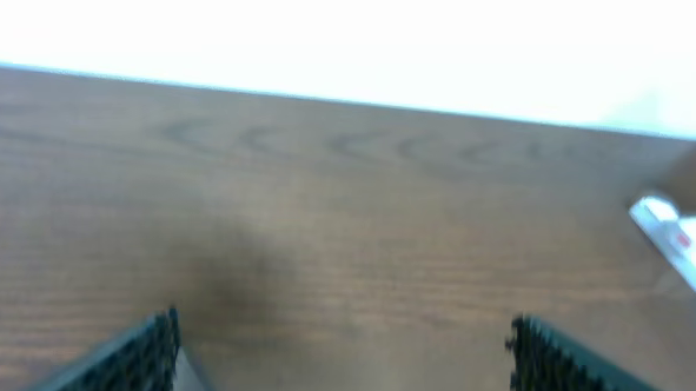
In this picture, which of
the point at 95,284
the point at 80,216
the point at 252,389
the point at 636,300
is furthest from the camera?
the point at 636,300

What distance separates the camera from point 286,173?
440mm

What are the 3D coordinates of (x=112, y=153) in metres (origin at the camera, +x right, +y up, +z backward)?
(-0.239, 0.042, -0.391)

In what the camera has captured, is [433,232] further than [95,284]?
Yes

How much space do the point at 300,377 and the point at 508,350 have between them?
202mm

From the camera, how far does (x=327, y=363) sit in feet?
1.011

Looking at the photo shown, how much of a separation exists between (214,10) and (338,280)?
32.7cm

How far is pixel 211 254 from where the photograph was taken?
0.346m

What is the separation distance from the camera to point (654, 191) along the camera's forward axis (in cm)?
66.5

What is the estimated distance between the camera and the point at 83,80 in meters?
0.446

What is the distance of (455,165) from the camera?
1.793 ft

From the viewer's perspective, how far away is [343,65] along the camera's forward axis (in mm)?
523

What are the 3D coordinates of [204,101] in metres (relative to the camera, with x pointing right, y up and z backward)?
(-0.180, 0.117, -0.483)

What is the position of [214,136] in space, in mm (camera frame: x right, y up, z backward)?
(-155, 69, -449)

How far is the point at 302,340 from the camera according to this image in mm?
315

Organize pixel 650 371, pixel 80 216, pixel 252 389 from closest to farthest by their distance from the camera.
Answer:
pixel 252 389 → pixel 80 216 → pixel 650 371

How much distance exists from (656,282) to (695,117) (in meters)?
0.553

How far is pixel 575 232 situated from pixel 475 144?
0.632ft

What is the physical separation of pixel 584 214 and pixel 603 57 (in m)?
0.285

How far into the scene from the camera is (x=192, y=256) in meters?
0.340

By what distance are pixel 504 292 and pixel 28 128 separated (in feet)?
1.699

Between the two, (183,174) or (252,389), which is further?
(183,174)

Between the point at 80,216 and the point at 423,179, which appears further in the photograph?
the point at 423,179
